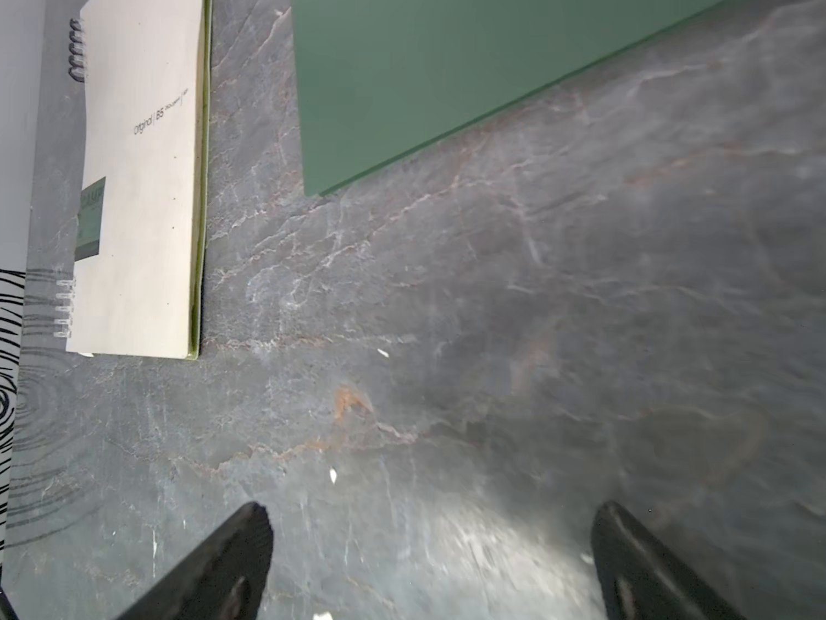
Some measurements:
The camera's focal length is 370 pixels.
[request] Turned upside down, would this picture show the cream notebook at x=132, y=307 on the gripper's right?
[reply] yes
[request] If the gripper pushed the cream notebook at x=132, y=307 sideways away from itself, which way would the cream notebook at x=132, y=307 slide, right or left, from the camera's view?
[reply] left
